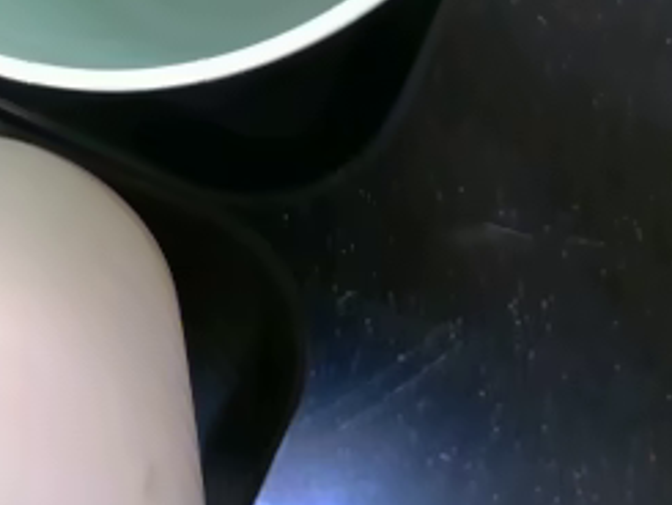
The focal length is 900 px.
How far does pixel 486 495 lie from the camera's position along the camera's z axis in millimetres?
162

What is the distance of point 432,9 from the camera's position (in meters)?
0.153

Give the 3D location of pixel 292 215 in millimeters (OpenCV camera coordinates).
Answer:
(-8, -6, 156)

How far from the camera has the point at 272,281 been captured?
0.512 ft

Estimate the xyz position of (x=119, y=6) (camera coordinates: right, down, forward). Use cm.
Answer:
(-3.6, -4.1, 14.6)

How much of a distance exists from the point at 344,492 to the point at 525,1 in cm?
8.9

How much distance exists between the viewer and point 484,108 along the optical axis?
0.155m

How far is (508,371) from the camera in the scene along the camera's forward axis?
16.0 centimetres

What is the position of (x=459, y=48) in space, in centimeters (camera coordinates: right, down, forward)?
(2.0, -3.4, 15.4)

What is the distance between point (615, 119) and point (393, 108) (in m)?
0.036

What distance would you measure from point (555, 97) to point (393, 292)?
42 millimetres

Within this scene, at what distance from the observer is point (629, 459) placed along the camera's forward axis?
163mm

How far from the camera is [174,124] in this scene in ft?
0.504

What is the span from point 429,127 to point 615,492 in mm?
71

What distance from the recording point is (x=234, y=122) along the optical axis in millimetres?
154

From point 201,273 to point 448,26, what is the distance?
0.058m

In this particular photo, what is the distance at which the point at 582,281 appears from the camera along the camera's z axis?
0.521 feet
